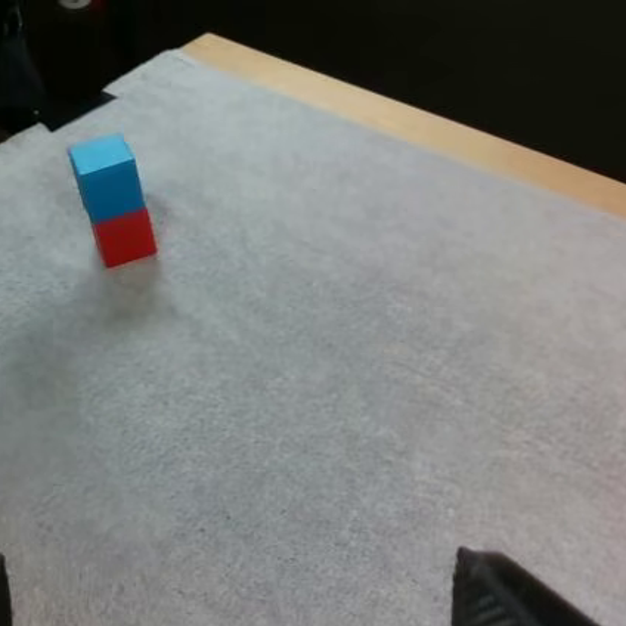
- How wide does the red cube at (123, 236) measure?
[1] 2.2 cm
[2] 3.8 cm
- 2
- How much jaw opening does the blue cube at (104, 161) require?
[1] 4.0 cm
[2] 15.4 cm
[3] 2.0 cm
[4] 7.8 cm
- 1
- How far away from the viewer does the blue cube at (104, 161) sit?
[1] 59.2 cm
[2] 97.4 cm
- 1
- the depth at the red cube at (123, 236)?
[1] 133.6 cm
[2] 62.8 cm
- 2
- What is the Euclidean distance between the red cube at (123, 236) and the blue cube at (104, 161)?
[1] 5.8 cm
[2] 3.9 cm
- 1
